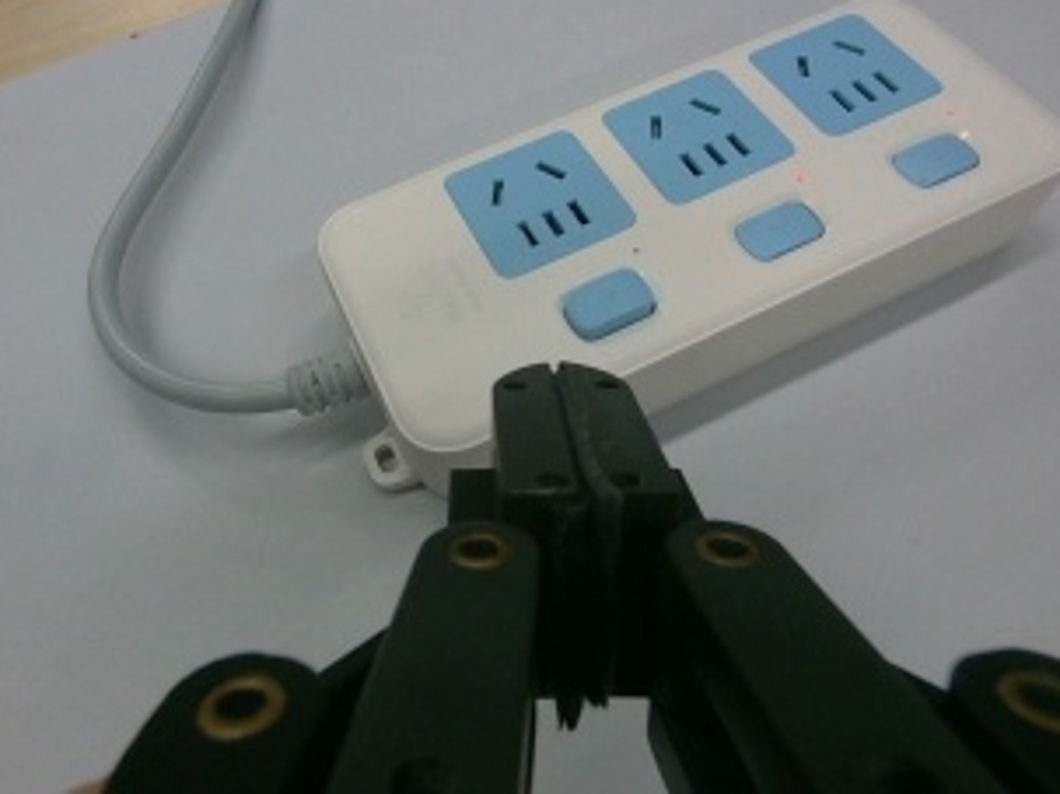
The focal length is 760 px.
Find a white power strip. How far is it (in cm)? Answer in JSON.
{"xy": [669, 232], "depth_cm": 16.6}
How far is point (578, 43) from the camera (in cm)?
24.4
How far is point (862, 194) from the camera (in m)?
0.167
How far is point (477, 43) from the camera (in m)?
0.249
